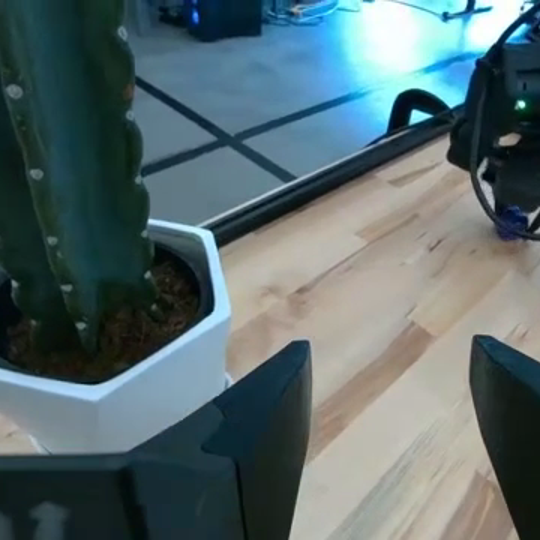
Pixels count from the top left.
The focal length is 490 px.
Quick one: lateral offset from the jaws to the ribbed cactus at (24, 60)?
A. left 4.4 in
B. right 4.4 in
A. left 4.4 in
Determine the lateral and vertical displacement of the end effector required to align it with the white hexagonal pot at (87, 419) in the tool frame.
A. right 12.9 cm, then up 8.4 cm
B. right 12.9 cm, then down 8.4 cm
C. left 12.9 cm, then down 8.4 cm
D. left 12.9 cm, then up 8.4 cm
C. left 12.9 cm, then down 8.4 cm
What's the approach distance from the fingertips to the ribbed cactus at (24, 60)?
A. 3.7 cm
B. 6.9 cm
B. 6.9 cm
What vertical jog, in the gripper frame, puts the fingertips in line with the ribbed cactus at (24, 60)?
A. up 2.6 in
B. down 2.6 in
A. up 2.6 in
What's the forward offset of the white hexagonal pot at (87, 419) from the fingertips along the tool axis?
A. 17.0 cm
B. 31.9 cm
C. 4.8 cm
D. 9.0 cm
D. 9.0 cm
